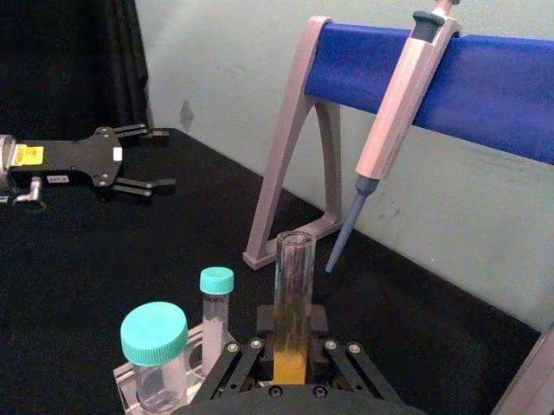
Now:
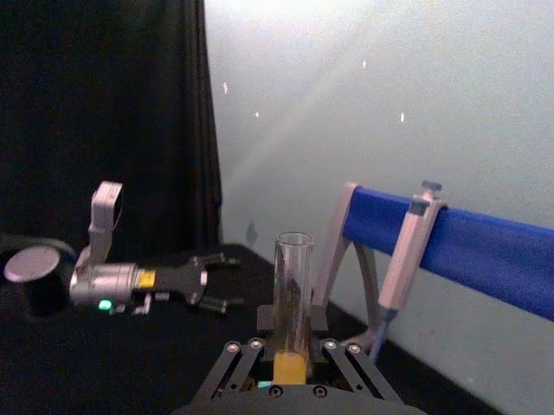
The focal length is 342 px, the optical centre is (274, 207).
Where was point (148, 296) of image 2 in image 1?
[36, 179]
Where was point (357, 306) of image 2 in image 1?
[313, 186]
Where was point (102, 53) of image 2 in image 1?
out of view
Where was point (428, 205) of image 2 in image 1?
[441, 25]
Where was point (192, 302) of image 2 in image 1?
[102, 185]
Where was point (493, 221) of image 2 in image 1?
[537, 44]
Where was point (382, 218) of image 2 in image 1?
[361, 60]
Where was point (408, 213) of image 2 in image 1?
[409, 40]
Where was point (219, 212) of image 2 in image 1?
[146, 91]
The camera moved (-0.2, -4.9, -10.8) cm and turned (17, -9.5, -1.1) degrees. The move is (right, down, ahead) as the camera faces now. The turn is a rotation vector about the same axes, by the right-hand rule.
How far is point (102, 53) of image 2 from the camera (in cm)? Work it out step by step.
Match in image 1: out of view, so can't triangulate
Depth by eye: about 90.0 cm
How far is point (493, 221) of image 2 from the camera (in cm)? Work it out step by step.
Match in image 1: (537, 44)
Lens distortion: small
Without the rotation = (537, 44) rotated by (-17, 9.5, 1.1) degrees = (611, 147)
Disparity in x = 611 - 493 = 118 px
Pixels from centre = 611 - 274 = 337 px
Depth = (focal length * move right - pixels from centre * move ahead) / disparity = (342 * (-0.2) - 337 * (-10.8)) / 118 = (-68.4 - (-3639.6)) / 118 = 3571.2 / 118 = 30.3 cm
